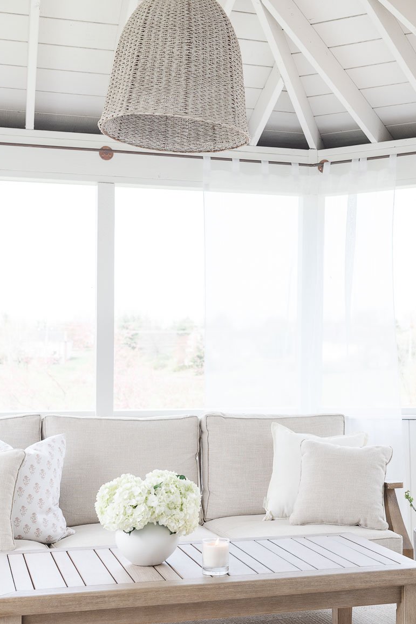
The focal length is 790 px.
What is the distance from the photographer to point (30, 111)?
448 cm

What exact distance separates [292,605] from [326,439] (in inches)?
52.3

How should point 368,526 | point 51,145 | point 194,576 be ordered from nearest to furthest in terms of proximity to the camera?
1. point 194,576
2. point 368,526
3. point 51,145

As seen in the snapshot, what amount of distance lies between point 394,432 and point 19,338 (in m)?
2.32

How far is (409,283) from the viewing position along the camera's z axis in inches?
199

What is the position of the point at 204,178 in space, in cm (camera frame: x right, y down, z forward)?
(-2, -81, 481)

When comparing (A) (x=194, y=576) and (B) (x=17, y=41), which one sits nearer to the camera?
(A) (x=194, y=576)

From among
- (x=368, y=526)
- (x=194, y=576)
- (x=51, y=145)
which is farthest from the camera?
(x=51, y=145)

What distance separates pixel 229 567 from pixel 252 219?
8.66ft

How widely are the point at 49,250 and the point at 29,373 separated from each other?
2.51 feet

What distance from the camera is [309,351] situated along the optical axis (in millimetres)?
4894

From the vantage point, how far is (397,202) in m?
5.14

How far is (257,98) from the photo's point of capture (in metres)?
4.79

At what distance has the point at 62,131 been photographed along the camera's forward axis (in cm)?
470

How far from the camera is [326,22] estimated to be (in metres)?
4.04

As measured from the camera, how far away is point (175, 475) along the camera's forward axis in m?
2.64

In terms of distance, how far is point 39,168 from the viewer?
4.64 m

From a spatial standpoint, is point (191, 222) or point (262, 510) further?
point (191, 222)

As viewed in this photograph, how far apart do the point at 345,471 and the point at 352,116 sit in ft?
7.02

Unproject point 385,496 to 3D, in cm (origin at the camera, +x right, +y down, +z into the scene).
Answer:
(84, 87, 372)

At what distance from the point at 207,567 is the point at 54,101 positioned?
3080 mm

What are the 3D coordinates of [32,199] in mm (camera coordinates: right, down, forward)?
(-1079, -690, 4844)
